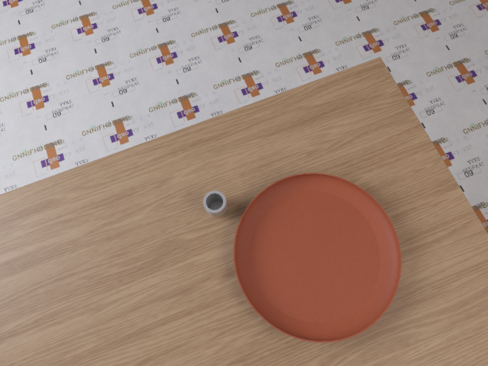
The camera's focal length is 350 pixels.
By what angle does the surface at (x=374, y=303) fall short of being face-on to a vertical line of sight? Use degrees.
26 deg

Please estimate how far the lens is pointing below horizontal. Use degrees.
73 deg

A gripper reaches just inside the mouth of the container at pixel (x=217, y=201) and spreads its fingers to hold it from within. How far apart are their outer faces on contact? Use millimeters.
24 mm

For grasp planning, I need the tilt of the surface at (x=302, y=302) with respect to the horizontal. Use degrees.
0 deg

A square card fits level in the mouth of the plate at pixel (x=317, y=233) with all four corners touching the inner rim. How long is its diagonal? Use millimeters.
224 mm

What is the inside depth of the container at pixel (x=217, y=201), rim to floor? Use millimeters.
36 mm

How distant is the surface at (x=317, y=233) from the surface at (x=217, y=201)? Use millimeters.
152 mm

